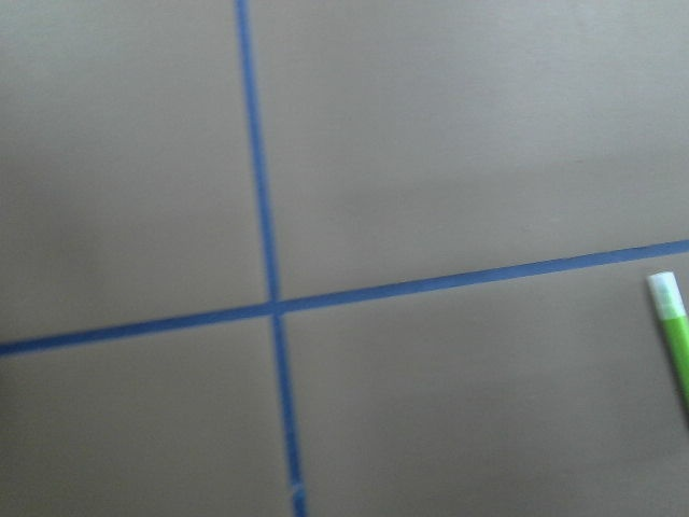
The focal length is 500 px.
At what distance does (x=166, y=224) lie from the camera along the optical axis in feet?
1.288

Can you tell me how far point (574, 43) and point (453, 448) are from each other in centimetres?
34.9

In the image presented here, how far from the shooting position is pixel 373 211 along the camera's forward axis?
40.1 cm

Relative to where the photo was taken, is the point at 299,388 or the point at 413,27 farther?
the point at 413,27

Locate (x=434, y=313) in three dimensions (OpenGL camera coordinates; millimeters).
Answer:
(71, -42, -396)

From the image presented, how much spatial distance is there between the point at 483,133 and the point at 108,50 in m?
0.312

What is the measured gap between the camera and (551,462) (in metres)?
0.388

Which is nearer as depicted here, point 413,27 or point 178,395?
point 178,395

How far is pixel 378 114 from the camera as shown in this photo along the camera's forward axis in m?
0.409

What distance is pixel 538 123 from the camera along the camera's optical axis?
16.34 inches

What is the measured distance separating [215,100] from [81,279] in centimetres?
17.5

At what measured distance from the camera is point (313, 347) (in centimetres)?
38.9

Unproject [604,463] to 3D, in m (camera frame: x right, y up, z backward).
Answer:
(0.203, -0.158, -0.390)

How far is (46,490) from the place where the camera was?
0.369 metres

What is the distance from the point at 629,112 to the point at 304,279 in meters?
0.306

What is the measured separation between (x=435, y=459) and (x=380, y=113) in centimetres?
27.7

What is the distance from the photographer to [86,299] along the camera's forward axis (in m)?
0.384

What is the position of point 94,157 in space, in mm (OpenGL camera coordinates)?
(-198, 82, -394)

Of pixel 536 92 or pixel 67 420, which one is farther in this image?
pixel 536 92

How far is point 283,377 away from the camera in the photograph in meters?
0.385

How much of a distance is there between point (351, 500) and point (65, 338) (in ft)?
0.819
